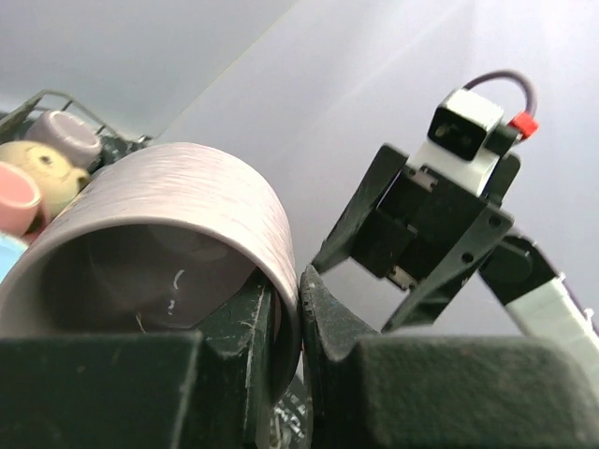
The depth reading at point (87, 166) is fifty-two centimetres.
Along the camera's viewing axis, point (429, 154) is thirty centimetres out.
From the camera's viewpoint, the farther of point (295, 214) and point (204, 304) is point (295, 214).
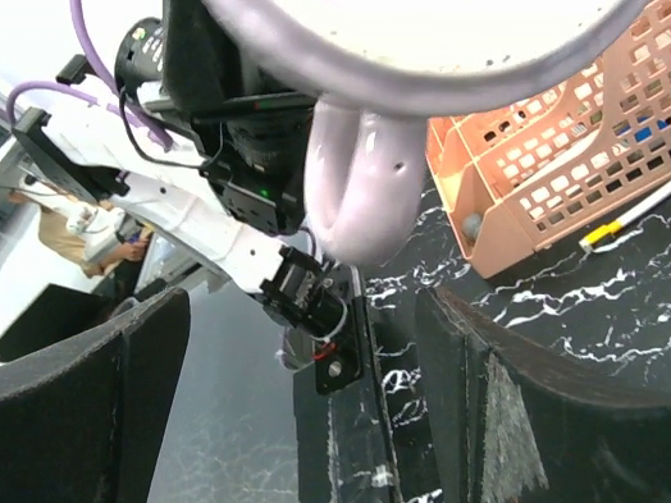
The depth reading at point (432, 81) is nine centimetres.
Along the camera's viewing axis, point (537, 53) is nine centimetres out.
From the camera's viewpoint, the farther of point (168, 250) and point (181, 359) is point (168, 250).
